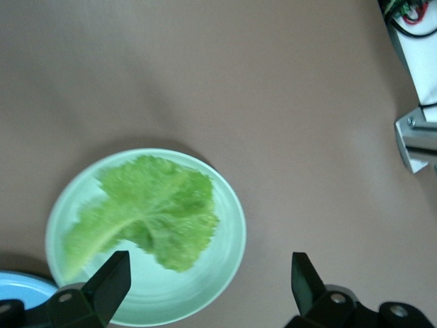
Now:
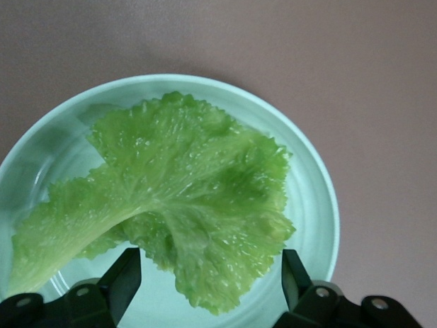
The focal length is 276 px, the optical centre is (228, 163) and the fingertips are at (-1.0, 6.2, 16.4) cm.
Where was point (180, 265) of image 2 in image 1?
[156, 247]
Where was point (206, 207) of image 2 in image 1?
[167, 214]
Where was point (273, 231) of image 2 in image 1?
[207, 223]
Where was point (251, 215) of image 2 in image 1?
[194, 215]
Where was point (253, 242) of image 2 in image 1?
[197, 231]
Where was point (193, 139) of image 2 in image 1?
[155, 178]
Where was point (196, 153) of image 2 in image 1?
[158, 186]
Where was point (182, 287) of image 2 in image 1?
[158, 259]
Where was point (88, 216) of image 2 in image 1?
[102, 227]
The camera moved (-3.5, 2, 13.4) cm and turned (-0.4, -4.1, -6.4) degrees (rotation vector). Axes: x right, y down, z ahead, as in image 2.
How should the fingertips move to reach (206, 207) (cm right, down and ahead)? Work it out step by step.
Match in image 1: (167, 214)
Lens distortion: small, but the point shifts too little to triangulate reliably
Estimated depth ≈ 15.9 cm
Right of the camera = (x − centre x) × depth ÷ focal length = (206 − 228) × 15.9 ÷ 276 = -1.3 cm
Down from the camera = (y − centre y) × depth ÷ focal length = (207 − 163) × 15.9 ÷ 276 = 2.5 cm
From the fingertips = (right, down, depth) − fingertips = (-1.3, 2.5, 15.9) − (-1.0, 6.2, 16.4) = (-0.3, -3.7, -0.5) cm
Is that point where the fingertips would close? no
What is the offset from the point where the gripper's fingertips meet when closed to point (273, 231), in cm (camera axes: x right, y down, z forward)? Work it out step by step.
Match in image 1: (207, 223)
Lens distortion: small
Corrected for the turn = (207, 223) rotated by (0.4, 4.1, 6.4) degrees = (220, 219)
Disparity in x = 220 − 273 = -53 px
Pixels from centre = 220 − 228 = -8 px
Depth = (focal length × move right − pixels from centre × move ahead) ÷ disparity = (276 × (-3.5) − (-8) × 13.4) ÷ (-53) = (-966 − (-107.2)) ÷ (-53) = -858.8 ÷ (-53) = 16.2 cm
Right of the camera = (x − centre x) × depth ÷ focal length = (273 − 228) × 16.2 ÷ 276 = 2.6 cm
Down from the camera = (y − centre y) × depth ÷ focal length = (231 − 163) × 16.2 ÷ 276 = 4.0 cm
From the fingertips = (right, down, depth) − fingertips = (2.6, 4.0, 16.2) − (-1.0, 6.2, 16.4) = (3.6, -2.2, -0.2) cm
Is that point where the fingertips would close? no
